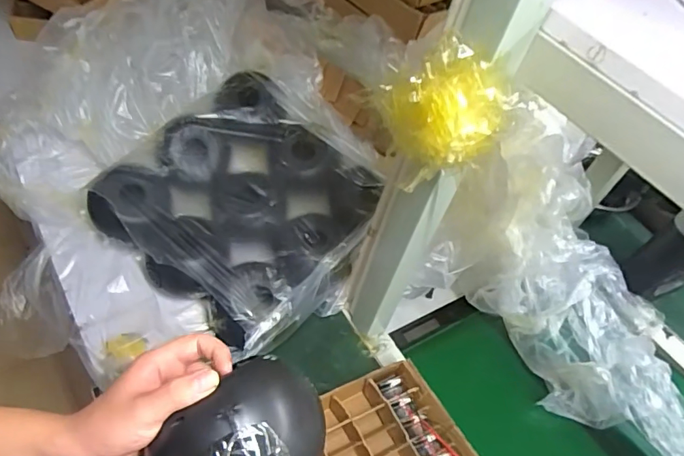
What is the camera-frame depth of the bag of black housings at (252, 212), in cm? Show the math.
Opposite edges: (163, 127), (327, 292)
Real span across the view ≈ 37.1 cm
Span in the image = sqrt((327 - 163)^2 + (292 - 127)^2) = 233 px
Focal length ≈ 480 px
Depth = focal length * real span / span in the image = 480 * 37.1 / 233 = 76.4 cm
